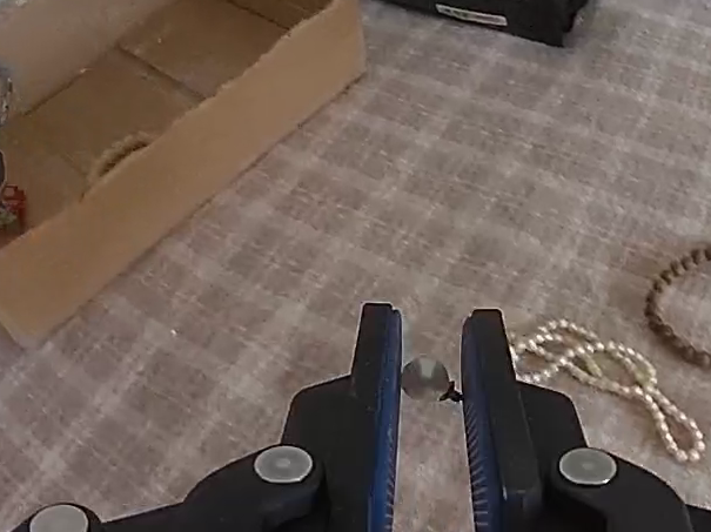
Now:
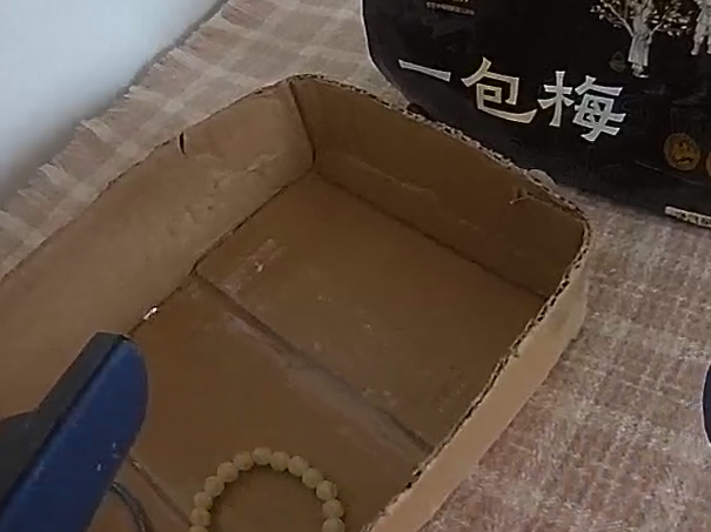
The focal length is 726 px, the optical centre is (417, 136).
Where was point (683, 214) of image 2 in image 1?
[448, 10]
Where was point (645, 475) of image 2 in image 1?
[389, 151]
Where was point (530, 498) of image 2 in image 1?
[310, 161]
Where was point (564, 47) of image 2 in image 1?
out of view
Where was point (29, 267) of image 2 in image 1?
[8, 22]
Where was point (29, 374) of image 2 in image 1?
out of view
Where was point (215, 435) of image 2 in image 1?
[115, 130]
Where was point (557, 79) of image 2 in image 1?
out of view
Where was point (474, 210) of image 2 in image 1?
out of view
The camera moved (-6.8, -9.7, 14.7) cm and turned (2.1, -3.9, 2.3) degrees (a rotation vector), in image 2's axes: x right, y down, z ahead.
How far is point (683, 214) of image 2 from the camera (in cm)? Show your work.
Match in image 1: (448, 10)
Lens distortion: too large to triangulate
Depth: about 29.8 cm
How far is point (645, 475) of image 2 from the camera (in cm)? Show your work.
Match in image 1: (389, 151)
Lens distortion: too large to triangulate
Depth: about 22.4 cm
